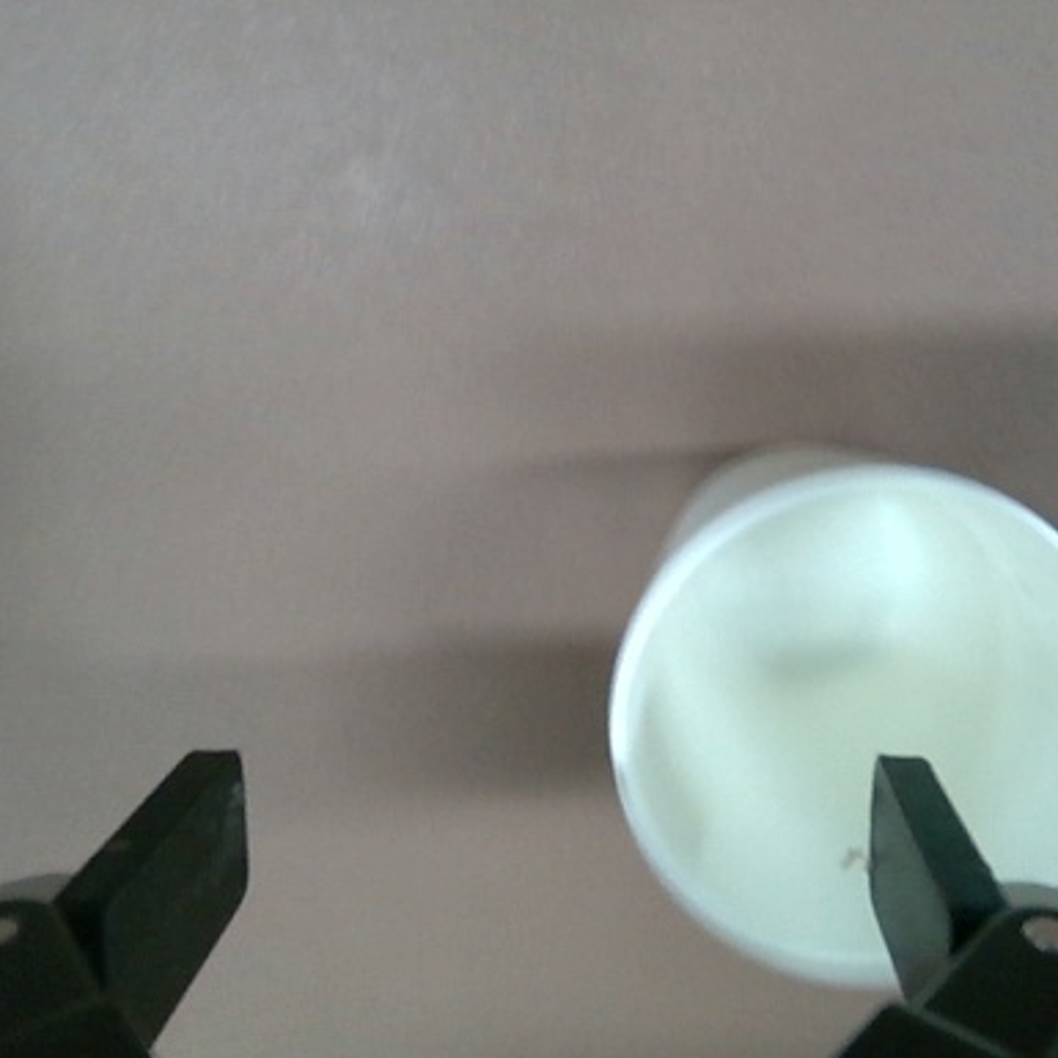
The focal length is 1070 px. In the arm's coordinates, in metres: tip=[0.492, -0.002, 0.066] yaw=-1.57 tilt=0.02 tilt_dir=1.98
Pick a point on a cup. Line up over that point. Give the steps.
Cup: at (845, 611)
Where the gripper would land: (582, 660)
Gap right in the image ~ 0.057 m
Gap up in the image ~ 0.011 m
Image right, in the arm's axes = (cos(yaw), sin(yaw)) = (cos(-1.57), sin(-1.57)) = (0.001, -1.000)
Image up, in the arm's axes = (-sin(yaw), cos(yaw)) = (1.000, 0.001)
Move = gap right * image right + gap up * image up = 0.057 * (0.001, -1.000) + 0.011 * (1.000, 0.001) = (0.011, -0.057) m
Goal = tip + move = (0.492, -0.002) + (0.011, -0.057) = (0.503, -0.059) m
Distance to move = sqrt(0.011**2 + (-0.057)**2) = 0.058 m
Lined up to begin with (within 0.02 m)? 0.058 >= 0.02, so no
